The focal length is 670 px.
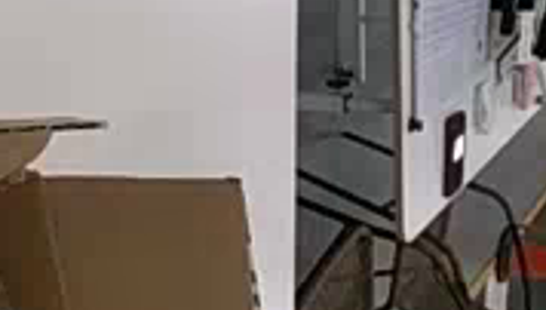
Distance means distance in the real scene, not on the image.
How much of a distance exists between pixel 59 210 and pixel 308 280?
1.28 m

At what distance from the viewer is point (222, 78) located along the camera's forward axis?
47.2cm

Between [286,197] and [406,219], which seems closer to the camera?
[286,197]

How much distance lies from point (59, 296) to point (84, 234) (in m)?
0.03

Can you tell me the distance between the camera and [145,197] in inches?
8.85

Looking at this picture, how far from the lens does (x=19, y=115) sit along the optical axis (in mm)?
340

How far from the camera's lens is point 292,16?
0.54 m

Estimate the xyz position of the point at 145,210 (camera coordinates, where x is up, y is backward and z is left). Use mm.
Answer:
(-19, -226, 44)

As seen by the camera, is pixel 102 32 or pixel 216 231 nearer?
pixel 216 231

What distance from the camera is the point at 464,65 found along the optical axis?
48.11 inches

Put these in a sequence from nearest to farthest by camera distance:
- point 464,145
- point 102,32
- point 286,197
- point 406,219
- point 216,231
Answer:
1. point 216,231
2. point 102,32
3. point 286,197
4. point 406,219
5. point 464,145

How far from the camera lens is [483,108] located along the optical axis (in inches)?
53.46

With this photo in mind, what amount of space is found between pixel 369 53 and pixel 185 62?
7.027ft

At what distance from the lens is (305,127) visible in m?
2.20

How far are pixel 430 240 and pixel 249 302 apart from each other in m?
1.54

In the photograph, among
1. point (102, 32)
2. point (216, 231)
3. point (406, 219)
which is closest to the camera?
point (216, 231)

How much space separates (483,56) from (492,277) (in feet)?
11.89

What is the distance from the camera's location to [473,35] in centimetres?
124.1

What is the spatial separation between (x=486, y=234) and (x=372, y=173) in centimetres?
222.9

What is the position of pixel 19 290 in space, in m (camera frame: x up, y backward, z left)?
(-0.050, -0.244, 0.094)

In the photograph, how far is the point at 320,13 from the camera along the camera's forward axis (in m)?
2.18

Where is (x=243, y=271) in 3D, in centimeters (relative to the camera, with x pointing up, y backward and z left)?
(-3.9, -22.4, 1.0)

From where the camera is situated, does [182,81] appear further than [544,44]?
No
